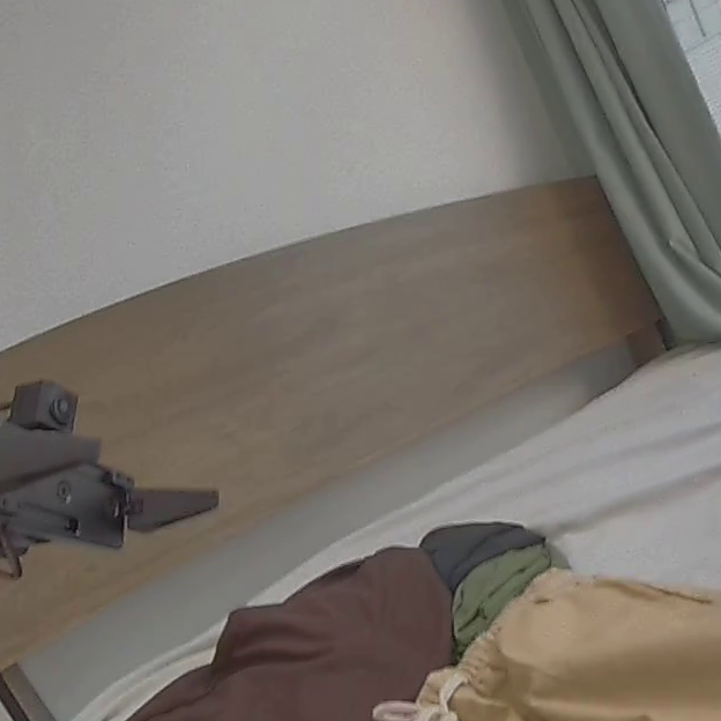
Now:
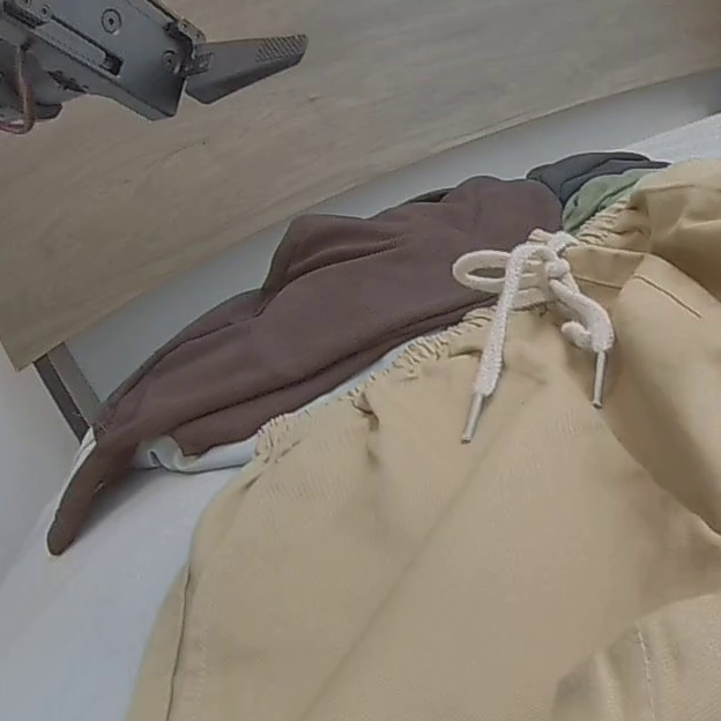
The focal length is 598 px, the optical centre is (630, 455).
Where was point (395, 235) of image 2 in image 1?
[321, 638]
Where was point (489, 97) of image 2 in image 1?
[386, 416]
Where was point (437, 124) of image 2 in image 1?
[342, 447]
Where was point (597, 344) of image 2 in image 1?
out of view
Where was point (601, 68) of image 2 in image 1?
[483, 374]
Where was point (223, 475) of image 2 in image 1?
out of view
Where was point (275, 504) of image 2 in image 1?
out of view
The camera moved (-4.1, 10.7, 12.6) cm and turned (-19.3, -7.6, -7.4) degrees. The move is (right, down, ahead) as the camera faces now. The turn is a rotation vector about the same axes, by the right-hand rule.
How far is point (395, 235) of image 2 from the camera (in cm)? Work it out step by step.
Same point in image 1: (321, 638)
Lens distortion: too large to triangulate
Depth by eye ≈ 38.4 cm
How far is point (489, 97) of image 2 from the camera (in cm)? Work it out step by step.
Same point in image 1: (386, 416)
Lens distortion: too large to triangulate
Depth by eye ≈ 82.3 cm
